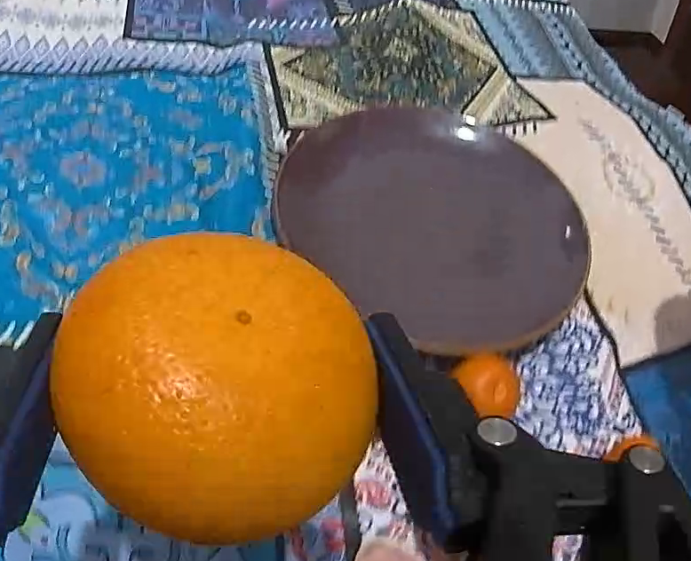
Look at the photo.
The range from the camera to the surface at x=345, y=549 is 211 mm.
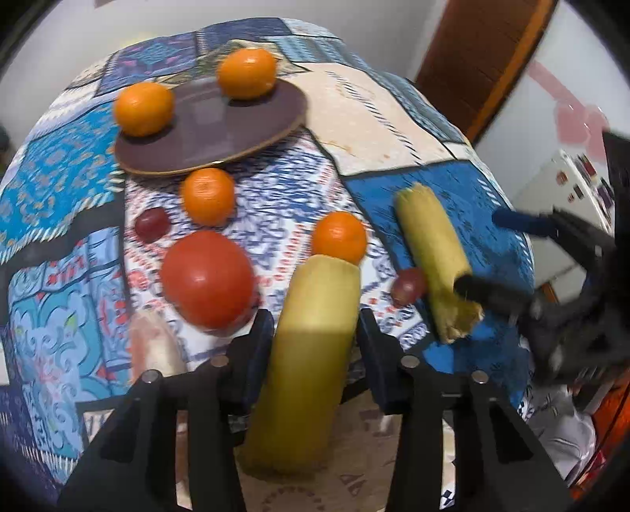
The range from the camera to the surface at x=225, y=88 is 193 mm.
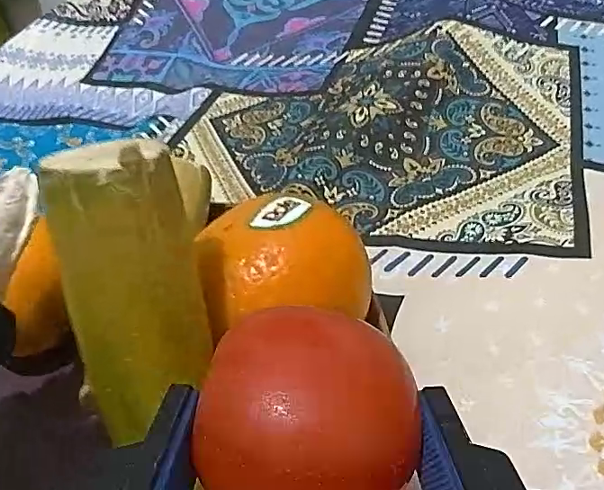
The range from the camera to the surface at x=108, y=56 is 418 mm.
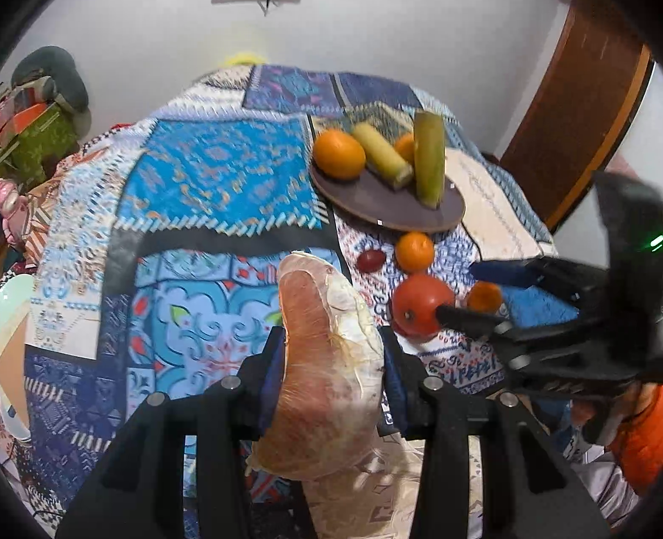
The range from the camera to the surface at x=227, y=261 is 203 mm.
